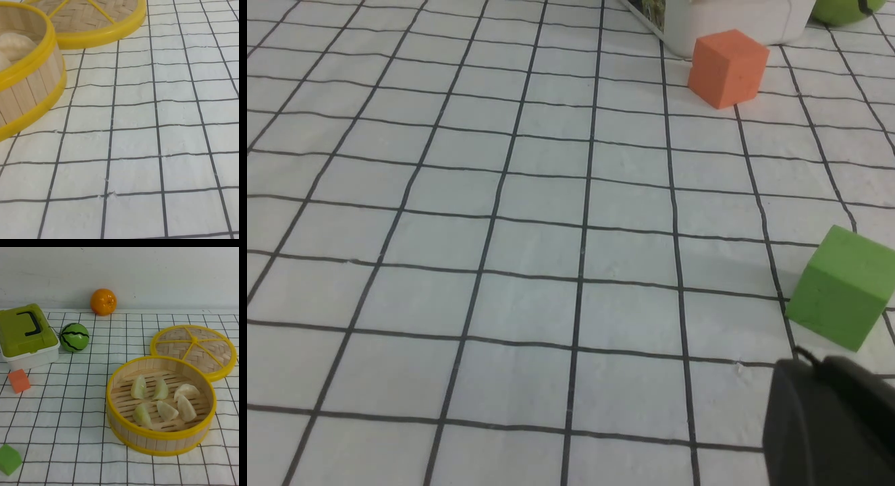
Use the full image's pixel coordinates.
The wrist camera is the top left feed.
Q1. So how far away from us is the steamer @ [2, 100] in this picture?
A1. approximately 30.6 cm

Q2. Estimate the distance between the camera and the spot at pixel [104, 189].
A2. approximately 26.3 cm

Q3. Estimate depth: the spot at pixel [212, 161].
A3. approximately 27.0 cm

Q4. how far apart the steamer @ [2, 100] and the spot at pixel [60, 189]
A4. approximately 10.6 cm

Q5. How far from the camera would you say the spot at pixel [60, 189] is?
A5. approximately 26.9 cm

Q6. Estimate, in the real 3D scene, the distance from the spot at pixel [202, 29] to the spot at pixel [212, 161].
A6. approximately 26.9 cm

